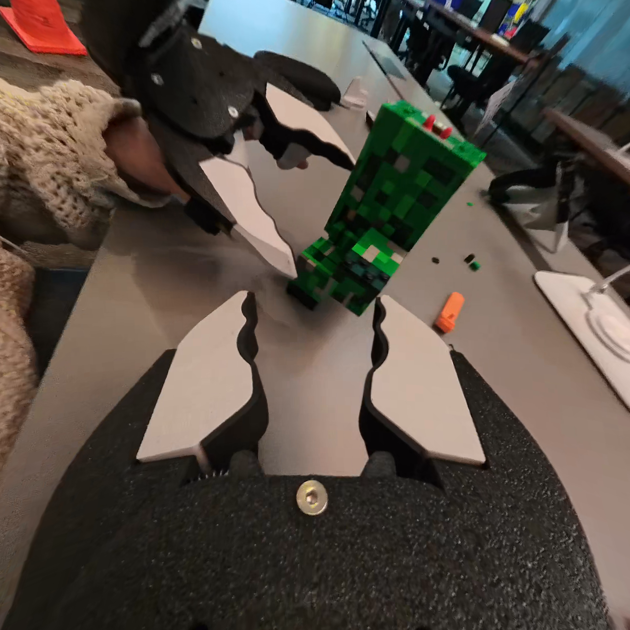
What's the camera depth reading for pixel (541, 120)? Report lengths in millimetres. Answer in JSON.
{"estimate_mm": 3850}
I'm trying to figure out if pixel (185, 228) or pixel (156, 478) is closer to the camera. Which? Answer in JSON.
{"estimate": "pixel (156, 478)"}
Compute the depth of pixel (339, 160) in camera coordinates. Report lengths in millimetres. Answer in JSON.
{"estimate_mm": 230}
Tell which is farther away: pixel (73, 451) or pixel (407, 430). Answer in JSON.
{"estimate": "pixel (73, 451)"}
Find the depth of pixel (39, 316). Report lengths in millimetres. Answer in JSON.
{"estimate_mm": 277}
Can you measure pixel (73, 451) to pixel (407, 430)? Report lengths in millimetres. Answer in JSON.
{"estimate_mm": 174}
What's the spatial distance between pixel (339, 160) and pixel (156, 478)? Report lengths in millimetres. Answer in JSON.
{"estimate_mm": 248}
